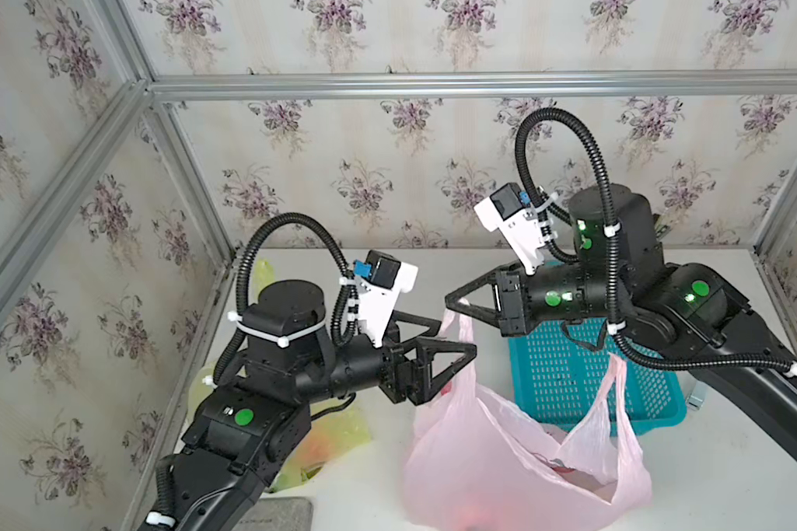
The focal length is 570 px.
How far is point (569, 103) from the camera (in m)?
1.041
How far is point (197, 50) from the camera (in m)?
0.925
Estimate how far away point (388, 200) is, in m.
1.165
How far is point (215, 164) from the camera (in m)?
1.091
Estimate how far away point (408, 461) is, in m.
0.706
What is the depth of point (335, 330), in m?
0.542
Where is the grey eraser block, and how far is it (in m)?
(281, 522), 0.820 m
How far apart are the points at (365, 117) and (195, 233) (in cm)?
43.1
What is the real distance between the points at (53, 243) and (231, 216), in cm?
48.0
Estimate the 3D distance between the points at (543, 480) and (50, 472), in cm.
65.9
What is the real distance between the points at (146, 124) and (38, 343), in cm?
42.3
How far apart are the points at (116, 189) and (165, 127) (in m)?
0.156
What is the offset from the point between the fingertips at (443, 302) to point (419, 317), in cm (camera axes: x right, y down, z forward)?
-3.0, 1.8, 3.7
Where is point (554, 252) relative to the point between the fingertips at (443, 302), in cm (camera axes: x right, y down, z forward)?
11.5, -5.0, -4.4
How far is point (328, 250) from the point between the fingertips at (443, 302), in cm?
13.5
